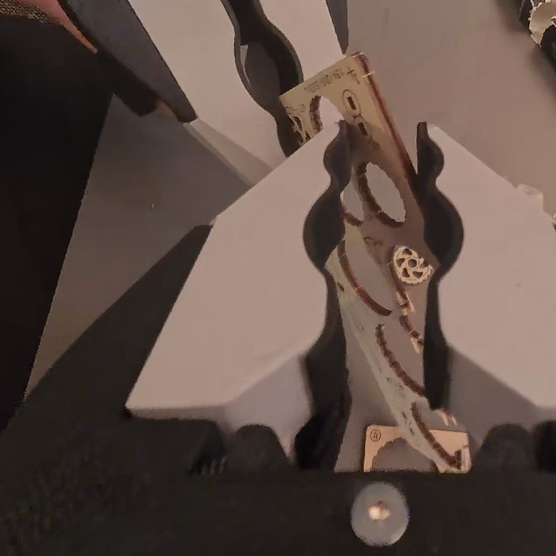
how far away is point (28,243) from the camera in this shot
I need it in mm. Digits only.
302
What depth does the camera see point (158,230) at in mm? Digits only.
287
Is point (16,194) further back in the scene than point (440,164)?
yes
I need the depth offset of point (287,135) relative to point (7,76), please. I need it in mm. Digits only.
-160
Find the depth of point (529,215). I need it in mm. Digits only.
88
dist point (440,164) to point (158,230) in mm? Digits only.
207
